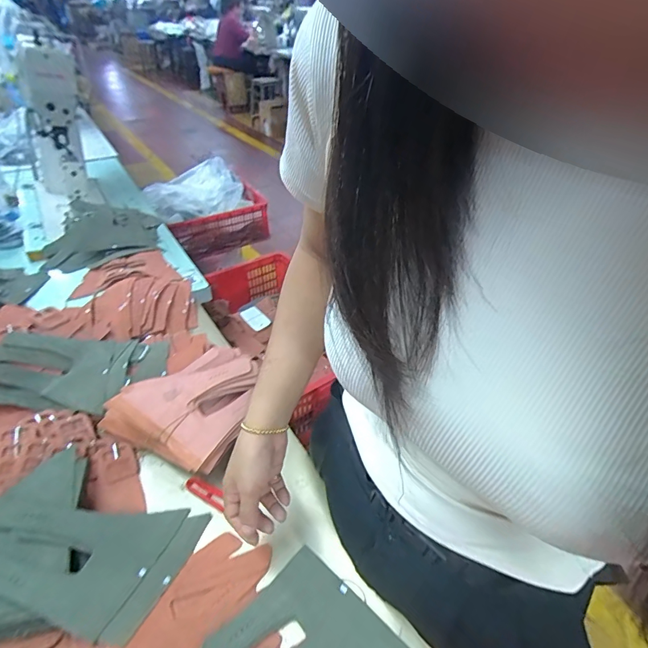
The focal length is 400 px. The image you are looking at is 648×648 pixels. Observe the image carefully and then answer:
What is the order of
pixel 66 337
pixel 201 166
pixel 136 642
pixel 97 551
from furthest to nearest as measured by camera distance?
1. pixel 201 166
2. pixel 66 337
3. pixel 97 551
4. pixel 136 642

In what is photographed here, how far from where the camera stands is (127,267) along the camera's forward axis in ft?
3.065

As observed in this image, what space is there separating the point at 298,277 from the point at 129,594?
397 millimetres

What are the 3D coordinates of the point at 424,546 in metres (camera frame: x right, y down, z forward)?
(0.082, 0.180, 0.329)

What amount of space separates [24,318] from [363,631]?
0.710 m

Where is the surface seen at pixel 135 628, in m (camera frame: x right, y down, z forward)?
(-0.193, 0.312, 0.428)

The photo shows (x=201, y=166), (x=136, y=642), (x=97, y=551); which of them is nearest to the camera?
(x=136, y=642)

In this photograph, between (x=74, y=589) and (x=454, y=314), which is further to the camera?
(x=74, y=589)

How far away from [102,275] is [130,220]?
187mm

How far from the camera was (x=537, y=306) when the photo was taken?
7.02 inches

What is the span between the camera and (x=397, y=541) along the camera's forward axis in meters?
0.350

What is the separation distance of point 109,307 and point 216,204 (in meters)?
1.007

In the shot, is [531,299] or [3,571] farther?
[3,571]

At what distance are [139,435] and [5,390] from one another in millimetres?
242

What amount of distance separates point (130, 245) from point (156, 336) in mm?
340

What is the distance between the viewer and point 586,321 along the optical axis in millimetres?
169

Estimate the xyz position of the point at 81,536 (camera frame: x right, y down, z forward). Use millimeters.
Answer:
(-284, 248, 486)

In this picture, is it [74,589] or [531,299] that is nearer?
[531,299]

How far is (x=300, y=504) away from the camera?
570mm

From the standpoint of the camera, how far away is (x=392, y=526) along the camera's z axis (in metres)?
0.351

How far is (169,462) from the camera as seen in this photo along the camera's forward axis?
594mm

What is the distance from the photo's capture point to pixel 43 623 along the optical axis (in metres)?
0.431

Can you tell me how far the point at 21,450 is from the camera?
0.546 metres
